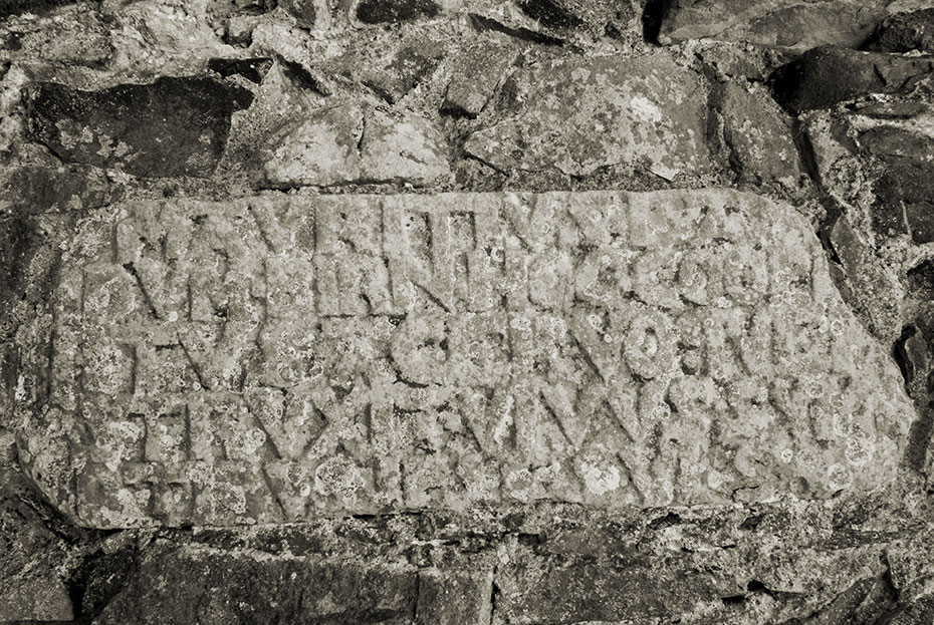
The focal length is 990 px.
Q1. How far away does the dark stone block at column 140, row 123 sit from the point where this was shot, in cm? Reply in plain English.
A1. That's 86.7 cm.

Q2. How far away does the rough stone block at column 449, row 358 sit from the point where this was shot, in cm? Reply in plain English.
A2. That's 82.8 cm.

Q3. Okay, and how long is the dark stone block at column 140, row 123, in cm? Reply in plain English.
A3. My estimate is 19.0 cm.

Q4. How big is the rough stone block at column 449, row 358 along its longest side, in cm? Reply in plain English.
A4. It measures roughly 72.0 cm.

